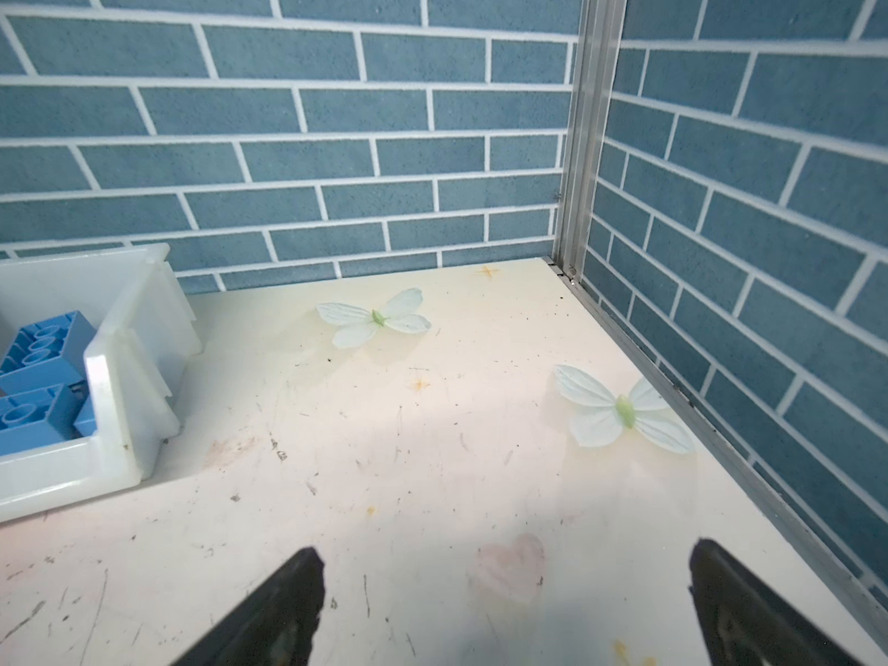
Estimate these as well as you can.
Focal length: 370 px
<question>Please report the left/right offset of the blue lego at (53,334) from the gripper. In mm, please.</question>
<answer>Left: 310mm</answer>
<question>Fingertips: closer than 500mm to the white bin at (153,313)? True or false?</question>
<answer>True</answer>
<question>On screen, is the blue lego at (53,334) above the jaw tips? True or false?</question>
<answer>True</answer>
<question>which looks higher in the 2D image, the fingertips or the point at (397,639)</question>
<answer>The fingertips</answer>
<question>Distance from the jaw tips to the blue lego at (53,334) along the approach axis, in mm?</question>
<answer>170mm</answer>
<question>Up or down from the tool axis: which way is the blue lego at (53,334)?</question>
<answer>Down</answer>
